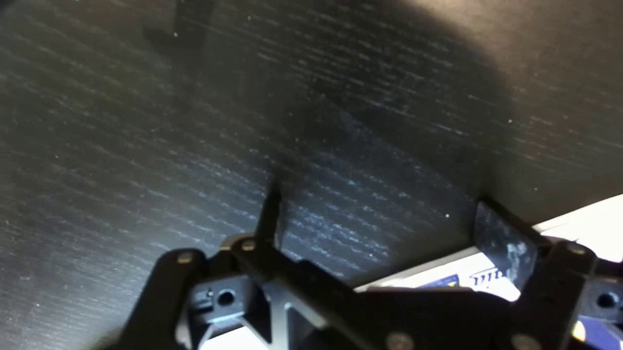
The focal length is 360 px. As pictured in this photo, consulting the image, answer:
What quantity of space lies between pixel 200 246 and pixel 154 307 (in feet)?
0.262

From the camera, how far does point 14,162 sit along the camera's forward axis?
15.3 centimetres

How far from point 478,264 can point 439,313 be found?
0.088m

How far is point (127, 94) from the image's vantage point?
143 mm

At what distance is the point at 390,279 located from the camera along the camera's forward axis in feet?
0.551

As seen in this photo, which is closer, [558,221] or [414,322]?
[414,322]

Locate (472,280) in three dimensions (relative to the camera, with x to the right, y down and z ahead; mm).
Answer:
(74, 49, 166)

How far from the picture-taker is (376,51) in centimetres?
13.6

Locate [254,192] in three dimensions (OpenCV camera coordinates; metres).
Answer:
(-0.026, 0.007, 0.156)

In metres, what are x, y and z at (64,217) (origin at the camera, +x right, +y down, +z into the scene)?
(-0.113, 0.019, 0.162)

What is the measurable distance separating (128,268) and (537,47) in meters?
0.199

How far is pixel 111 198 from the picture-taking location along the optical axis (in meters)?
0.158

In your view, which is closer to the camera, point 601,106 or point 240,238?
point 240,238

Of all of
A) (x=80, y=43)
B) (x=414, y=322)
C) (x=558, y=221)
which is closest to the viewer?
(x=414, y=322)

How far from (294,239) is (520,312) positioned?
10.1 cm

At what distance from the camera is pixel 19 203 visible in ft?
0.525

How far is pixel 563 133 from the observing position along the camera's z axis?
0.146 metres

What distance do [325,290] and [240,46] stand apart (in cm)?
9.7

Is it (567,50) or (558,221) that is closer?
(567,50)

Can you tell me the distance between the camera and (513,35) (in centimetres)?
13.4

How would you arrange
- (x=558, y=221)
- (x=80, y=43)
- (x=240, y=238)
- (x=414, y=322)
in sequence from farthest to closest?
(x=558, y=221)
(x=80, y=43)
(x=240, y=238)
(x=414, y=322)

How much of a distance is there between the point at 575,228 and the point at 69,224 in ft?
0.744

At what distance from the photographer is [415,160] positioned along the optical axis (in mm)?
150
